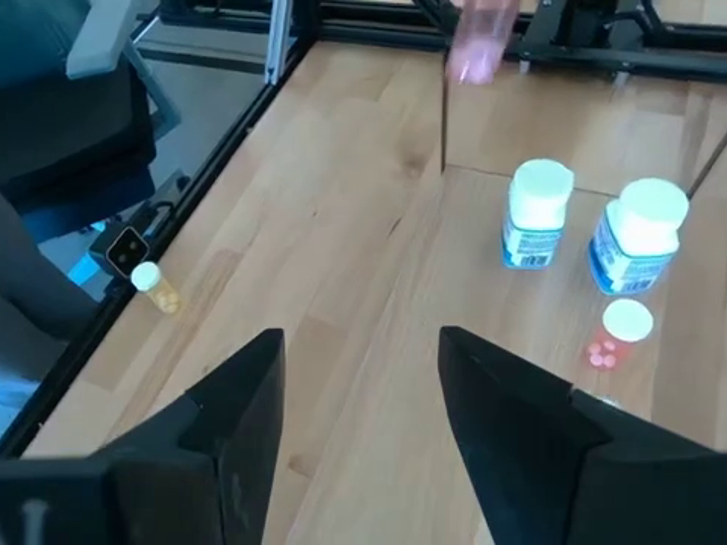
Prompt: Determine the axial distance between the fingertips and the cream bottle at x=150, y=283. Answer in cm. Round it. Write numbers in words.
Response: thirty-three centimetres

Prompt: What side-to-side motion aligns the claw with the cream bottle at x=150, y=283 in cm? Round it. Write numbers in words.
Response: left seventeen centimetres

